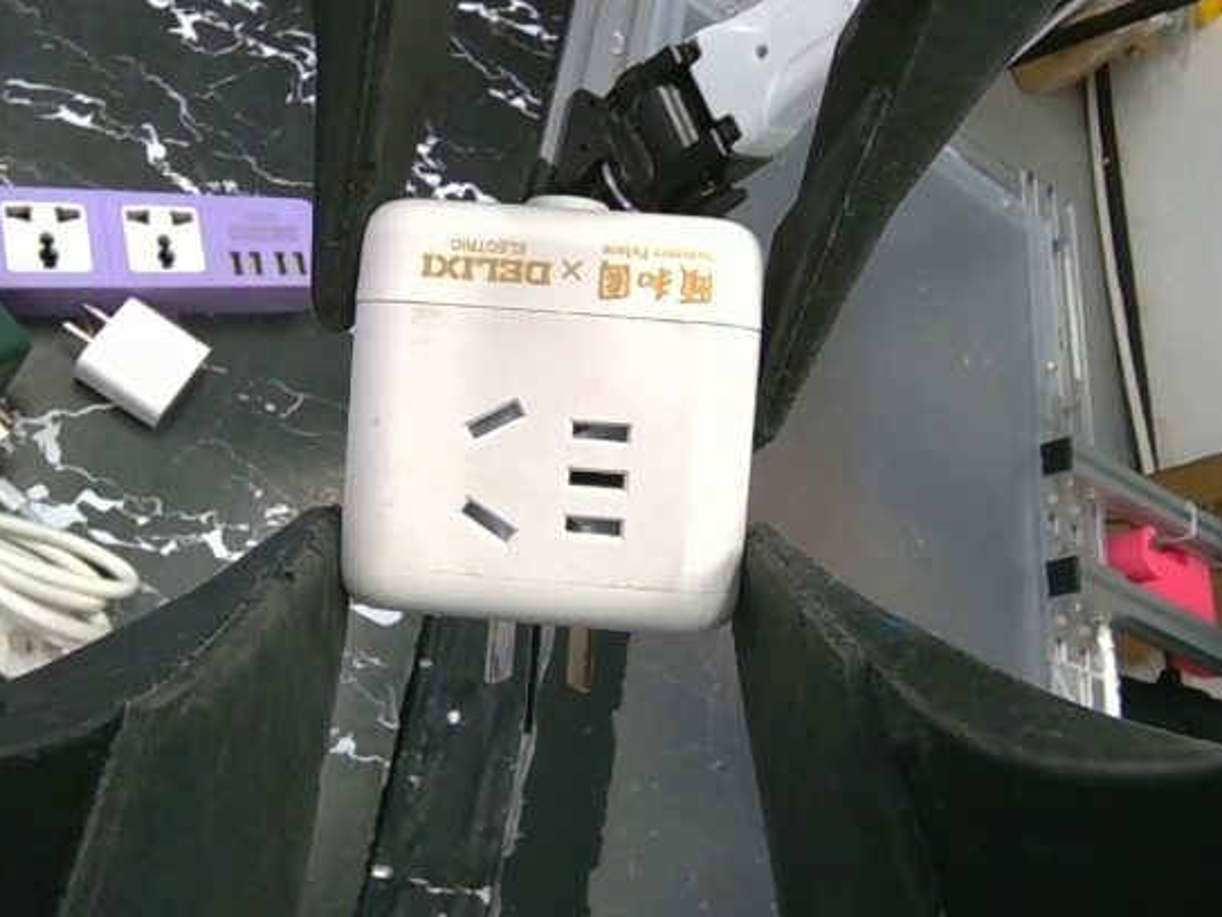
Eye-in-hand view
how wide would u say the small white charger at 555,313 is Approx. 54 millimetres
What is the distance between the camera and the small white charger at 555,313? Approx. 130 millimetres
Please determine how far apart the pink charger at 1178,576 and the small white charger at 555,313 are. Approx. 929 millimetres
